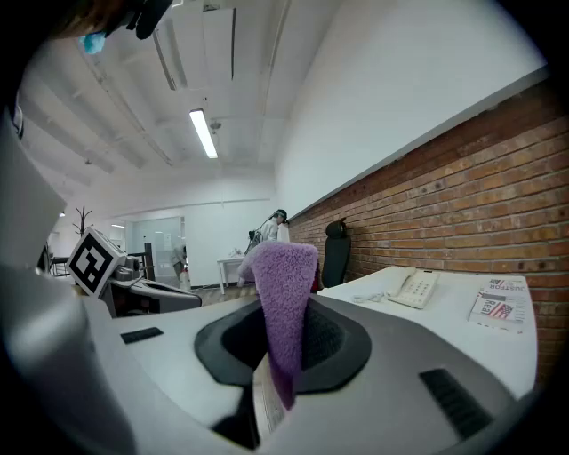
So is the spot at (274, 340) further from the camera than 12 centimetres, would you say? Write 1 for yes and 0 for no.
0
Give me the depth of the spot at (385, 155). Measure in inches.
24.6 inches
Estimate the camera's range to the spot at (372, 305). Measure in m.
0.415 metres
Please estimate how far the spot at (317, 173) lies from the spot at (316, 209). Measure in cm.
56.0 centimetres
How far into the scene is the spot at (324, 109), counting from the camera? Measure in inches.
42.7 inches
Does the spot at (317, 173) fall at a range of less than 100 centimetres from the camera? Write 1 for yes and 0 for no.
0
